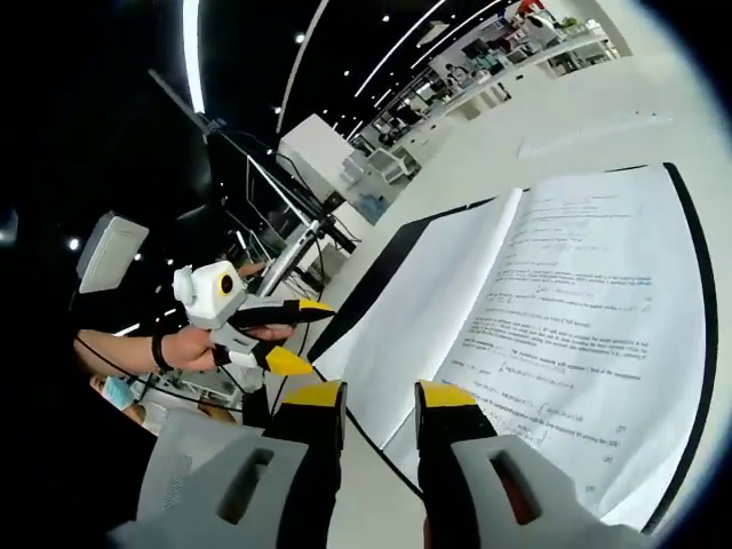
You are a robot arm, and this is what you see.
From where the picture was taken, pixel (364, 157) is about 3.559 m away.
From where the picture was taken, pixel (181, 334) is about 0.241 m away.
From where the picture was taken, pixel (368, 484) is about 0.140 m away.
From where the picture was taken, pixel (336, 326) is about 0.398 m away.
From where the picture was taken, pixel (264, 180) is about 0.507 m away.
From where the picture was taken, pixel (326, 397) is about 0.089 m away.
